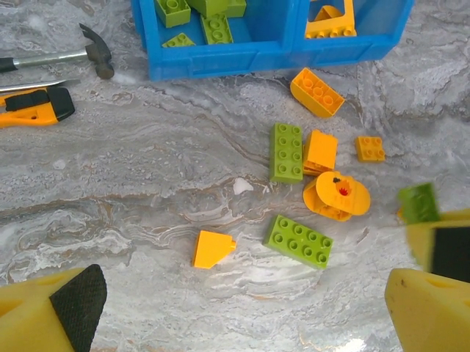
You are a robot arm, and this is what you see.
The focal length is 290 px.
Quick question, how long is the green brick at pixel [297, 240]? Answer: approx. 6.7 centimeters
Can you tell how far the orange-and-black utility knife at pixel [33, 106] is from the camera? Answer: approx. 27.1 centimeters
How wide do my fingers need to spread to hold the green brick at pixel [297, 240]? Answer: approx. 3.5 centimeters
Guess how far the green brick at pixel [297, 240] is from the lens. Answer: approx. 28.4 centimeters
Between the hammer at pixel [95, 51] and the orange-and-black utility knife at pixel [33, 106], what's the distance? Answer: approx. 8.6 centimeters
